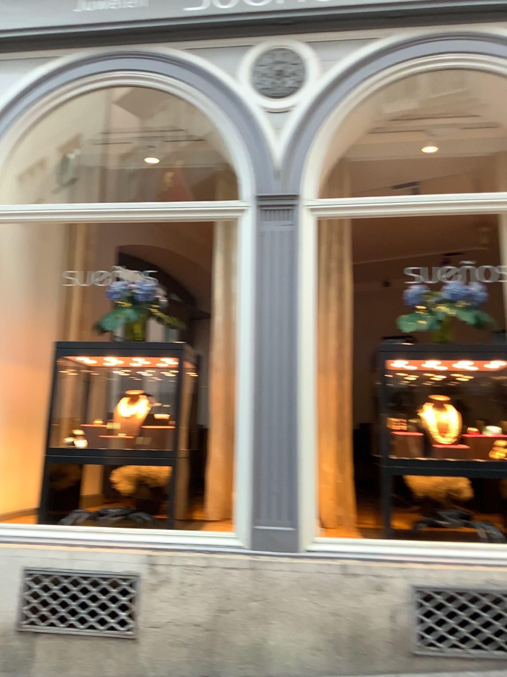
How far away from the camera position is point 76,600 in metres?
3.13

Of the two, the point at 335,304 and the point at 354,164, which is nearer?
the point at 335,304

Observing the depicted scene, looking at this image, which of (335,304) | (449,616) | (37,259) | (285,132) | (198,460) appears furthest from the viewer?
(37,259)

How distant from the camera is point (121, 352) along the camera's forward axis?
3.81 meters

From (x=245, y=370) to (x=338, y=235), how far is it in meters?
1.01

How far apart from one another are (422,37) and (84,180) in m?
2.66

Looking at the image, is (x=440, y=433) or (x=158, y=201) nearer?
(x=440, y=433)

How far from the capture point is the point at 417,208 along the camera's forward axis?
342cm

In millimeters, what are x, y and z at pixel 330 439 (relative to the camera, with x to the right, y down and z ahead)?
(448, 622, 3230)

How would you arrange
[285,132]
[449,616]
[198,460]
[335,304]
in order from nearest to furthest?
[449,616] → [335,304] → [285,132] → [198,460]

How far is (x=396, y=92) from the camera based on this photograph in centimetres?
358

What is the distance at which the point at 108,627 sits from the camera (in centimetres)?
305

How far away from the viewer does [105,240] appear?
4641 millimetres

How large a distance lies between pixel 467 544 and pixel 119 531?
1.94 meters

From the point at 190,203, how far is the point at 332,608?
2.51 m

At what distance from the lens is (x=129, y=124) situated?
13.5 feet

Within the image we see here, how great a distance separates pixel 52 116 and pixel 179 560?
9.88 feet

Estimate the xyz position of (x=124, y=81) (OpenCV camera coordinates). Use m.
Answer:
(-0.86, -1.66, 3.74)

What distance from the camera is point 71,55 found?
12.7 feet

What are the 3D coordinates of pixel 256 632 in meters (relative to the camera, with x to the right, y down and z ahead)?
(0.02, 1.60, 2.97)

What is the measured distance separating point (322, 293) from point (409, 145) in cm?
170

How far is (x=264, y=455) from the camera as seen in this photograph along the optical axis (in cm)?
324

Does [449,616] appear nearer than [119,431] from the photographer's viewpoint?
Yes
